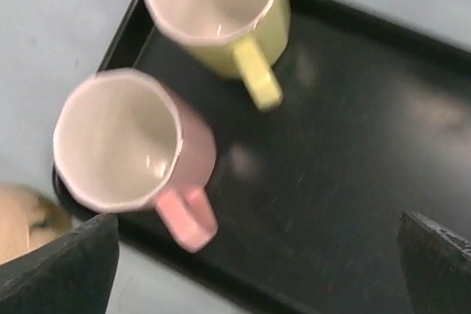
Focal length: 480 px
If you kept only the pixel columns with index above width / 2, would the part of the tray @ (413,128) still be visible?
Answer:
yes
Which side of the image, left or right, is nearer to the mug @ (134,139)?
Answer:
left
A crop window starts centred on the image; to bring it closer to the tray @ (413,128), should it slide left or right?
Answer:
right
